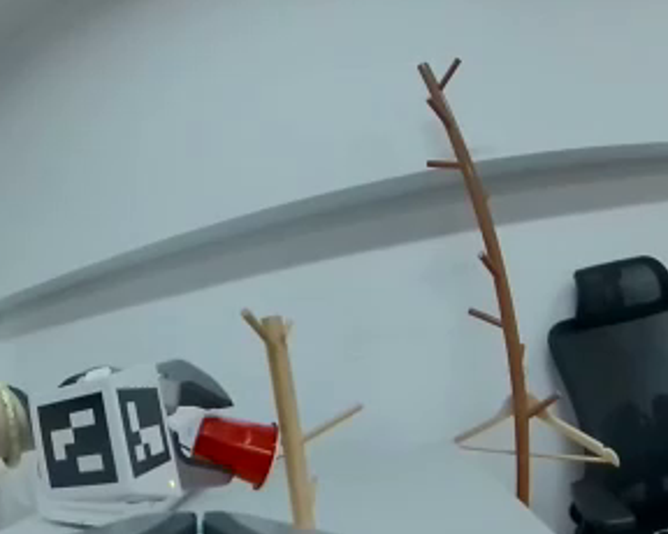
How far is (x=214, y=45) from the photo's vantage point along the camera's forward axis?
1.232 meters

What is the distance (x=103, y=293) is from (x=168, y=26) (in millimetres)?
1181

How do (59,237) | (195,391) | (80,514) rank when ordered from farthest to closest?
(59,237), (80,514), (195,391)

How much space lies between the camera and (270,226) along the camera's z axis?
1.178m

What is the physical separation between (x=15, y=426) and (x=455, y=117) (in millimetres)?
1267

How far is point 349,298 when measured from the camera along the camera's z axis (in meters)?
1.137

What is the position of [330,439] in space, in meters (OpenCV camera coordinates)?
(0.014, 0.527, 1.023)

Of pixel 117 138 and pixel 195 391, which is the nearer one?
pixel 195 391

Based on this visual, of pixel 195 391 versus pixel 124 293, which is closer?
pixel 195 391

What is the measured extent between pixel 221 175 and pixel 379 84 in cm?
58.5

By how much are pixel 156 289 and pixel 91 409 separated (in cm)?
113.4

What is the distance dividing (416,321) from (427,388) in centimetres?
20.5

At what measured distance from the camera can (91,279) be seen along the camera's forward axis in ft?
3.809

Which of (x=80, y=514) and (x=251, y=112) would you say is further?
(x=251, y=112)

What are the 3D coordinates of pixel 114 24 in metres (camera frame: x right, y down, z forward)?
(-0.906, -1.219, 1.322)

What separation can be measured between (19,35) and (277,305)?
226.2 cm

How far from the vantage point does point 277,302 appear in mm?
1137

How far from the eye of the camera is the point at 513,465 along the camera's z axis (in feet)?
2.688

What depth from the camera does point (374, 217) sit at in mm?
1199

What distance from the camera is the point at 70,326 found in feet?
3.694

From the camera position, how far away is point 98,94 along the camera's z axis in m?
1.222

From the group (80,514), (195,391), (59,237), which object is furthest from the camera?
(59,237)

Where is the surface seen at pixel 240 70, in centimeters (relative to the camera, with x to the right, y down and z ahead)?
(-28.9, -71.5, 119.2)
